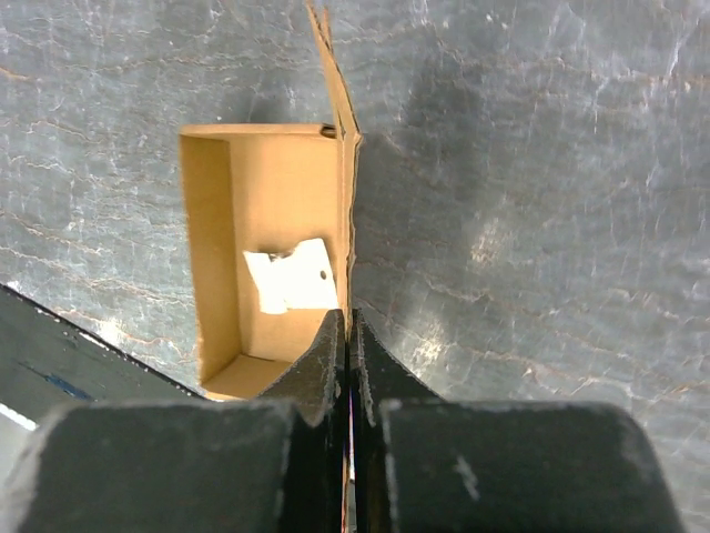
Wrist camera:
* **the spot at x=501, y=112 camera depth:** 10.6 inches
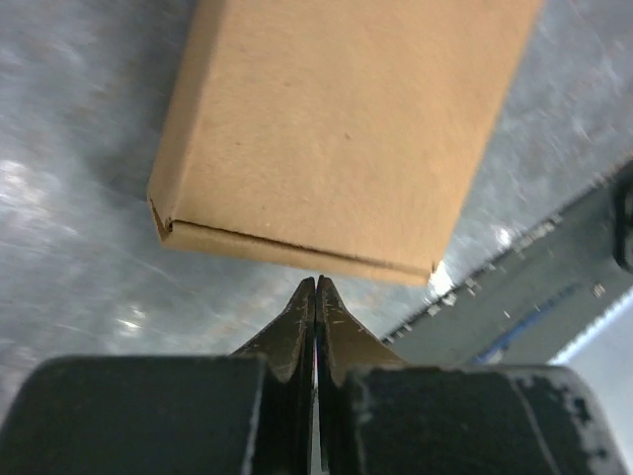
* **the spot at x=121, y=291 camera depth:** 5.7 inches
